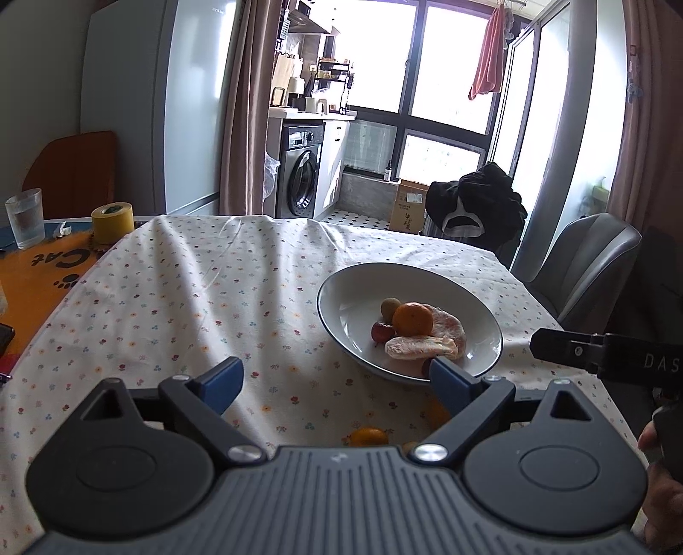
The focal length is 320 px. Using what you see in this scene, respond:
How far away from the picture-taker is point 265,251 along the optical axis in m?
0.48

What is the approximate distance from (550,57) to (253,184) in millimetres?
1856

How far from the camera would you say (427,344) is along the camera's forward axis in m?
0.30

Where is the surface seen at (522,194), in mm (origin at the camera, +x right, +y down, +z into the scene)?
(1108, -535, 1608)

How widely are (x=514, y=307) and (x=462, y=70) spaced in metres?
2.68

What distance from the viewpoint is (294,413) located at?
24.7cm

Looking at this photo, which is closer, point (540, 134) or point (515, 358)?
point (515, 358)

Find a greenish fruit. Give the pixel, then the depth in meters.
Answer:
(389, 308), 0.352 meters

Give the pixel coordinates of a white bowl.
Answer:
(350, 295)

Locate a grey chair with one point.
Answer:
(589, 265)

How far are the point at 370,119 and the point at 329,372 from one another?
2.88 m

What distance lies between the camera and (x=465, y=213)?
1.23 metres

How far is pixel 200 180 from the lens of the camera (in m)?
1.08

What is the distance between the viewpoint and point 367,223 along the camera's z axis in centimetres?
272.9

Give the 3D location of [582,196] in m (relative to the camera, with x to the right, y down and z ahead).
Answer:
(1.088, -0.390, 1.058)

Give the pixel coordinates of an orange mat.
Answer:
(39, 273)

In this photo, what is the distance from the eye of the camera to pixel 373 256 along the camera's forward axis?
1.706 ft

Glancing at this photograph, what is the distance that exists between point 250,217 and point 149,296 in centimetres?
30.0

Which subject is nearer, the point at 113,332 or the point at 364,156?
the point at 113,332

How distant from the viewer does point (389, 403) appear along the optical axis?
0.27 metres

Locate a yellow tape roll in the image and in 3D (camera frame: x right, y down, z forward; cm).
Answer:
[112, 222], at (-37.6, -10.4, 42.7)

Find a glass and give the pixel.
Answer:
[26,218]

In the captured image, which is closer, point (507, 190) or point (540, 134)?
point (507, 190)
